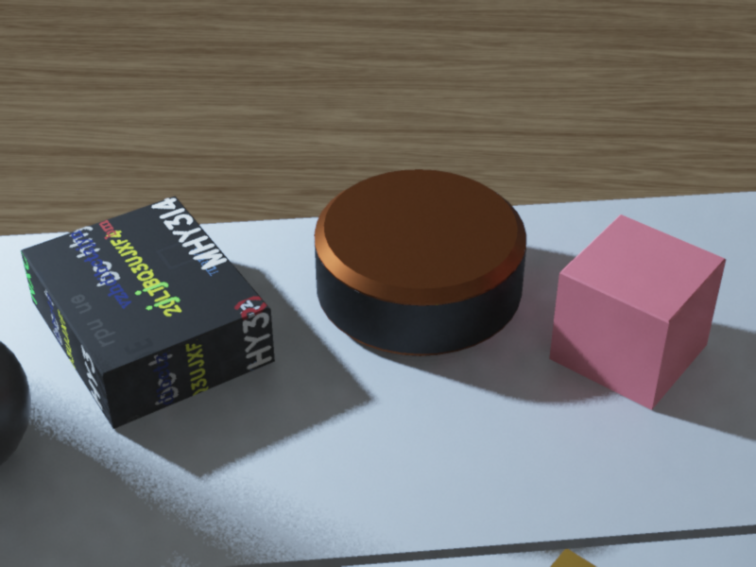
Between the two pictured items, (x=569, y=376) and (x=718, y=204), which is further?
(x=718, y=204)

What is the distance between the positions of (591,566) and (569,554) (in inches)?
0.54

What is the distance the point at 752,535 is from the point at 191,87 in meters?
2.298

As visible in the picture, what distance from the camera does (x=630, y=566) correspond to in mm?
704

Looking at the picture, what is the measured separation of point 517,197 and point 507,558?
186.8 cm

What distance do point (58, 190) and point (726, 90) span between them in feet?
4.815

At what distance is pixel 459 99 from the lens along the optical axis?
2812 millimetres

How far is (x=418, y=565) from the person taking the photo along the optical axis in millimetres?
704

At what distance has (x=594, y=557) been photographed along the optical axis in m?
0.709

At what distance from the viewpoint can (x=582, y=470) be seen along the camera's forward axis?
0.455 metres

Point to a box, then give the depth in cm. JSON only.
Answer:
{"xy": [147, 309], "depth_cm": 47.8}

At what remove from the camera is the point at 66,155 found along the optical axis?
8.698 ft

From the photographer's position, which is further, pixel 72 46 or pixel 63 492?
pixel 72 46

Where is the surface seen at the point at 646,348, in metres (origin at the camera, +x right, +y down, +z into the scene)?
(0.097, 0.023, 0.461)

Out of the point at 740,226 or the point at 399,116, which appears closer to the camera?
the point at 740,226

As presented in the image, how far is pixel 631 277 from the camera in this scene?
1.531ft

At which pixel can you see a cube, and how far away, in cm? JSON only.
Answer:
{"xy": [635, 309], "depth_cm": 45.5}

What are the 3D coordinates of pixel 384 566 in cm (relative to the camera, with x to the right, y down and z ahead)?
(0.3, 15.6, 70.4)

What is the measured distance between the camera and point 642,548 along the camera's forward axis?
28.07 inches
